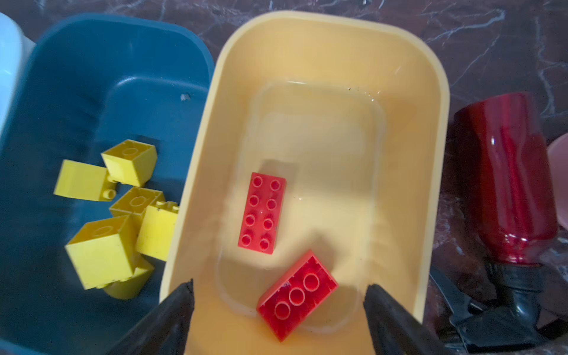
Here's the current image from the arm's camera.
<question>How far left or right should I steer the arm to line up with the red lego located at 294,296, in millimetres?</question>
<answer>right by 16</answer>
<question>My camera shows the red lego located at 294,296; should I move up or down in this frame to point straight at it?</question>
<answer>down</answer>
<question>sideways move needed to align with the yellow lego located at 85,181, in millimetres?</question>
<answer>left by 179</answer>
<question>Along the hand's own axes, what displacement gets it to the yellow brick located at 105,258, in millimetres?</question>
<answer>left by 128, down by 31, forward by 50</answer>
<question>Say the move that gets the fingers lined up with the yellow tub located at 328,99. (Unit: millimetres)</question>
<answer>right by 55, up by 64</answer>
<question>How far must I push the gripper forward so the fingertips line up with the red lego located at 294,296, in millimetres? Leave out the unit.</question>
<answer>44</answer>
